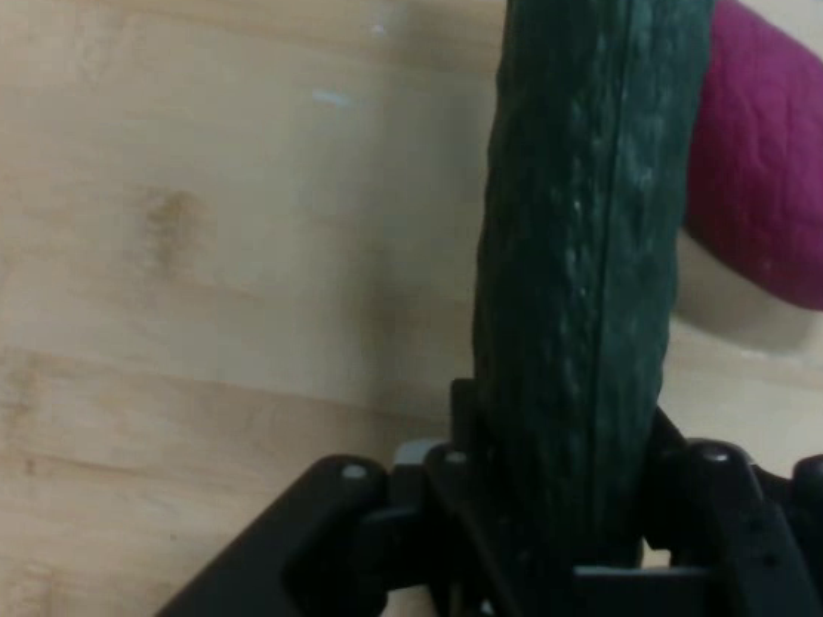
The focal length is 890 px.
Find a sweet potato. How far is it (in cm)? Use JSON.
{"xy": [792, 187], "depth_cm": 19.3}
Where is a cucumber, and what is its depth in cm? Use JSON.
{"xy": [592, 231], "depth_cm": 13.3}
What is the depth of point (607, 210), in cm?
13.3
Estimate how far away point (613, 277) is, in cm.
13.3
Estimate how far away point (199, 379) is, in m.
0.219
